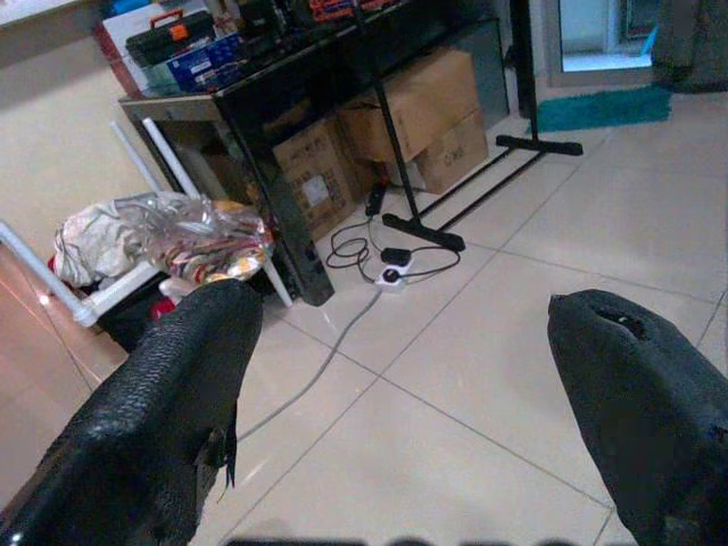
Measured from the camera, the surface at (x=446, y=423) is 101.1 cm away.
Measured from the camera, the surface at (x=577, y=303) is 9.6 cm away.
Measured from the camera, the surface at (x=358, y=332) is 129.5 cm away.
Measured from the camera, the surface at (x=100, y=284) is 139.7 cm away.
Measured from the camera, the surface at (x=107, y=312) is 138.8 cm away.
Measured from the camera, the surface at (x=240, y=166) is 120.8 cm away.
